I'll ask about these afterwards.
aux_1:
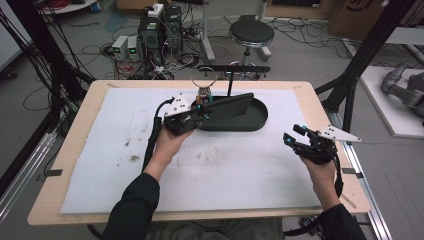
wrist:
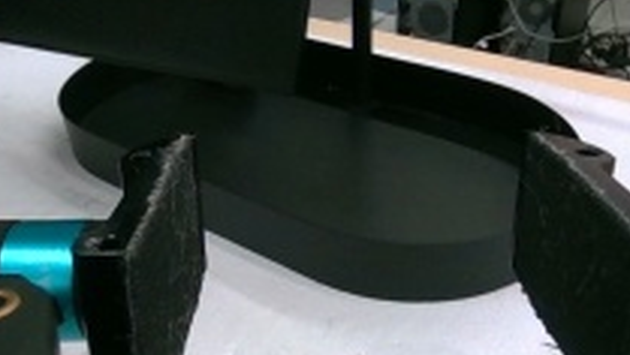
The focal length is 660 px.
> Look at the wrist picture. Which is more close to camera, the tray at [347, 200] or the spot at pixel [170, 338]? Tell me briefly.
Should be the spot at pixel [170, 338].
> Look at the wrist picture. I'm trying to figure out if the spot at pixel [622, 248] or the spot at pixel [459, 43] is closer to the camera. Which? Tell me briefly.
Going with the spot at pixel [622, 248].
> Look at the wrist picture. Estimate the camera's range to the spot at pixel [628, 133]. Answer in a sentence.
It's about 36.3 cm away.
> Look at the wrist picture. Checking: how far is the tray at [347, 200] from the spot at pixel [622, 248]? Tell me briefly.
Just about 24.3 cm.
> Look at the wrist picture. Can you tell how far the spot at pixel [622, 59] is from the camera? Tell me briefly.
Looks like 191.4 cm.
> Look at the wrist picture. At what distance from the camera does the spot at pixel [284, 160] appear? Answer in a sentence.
It's roughly 35.5 cm from the lens.
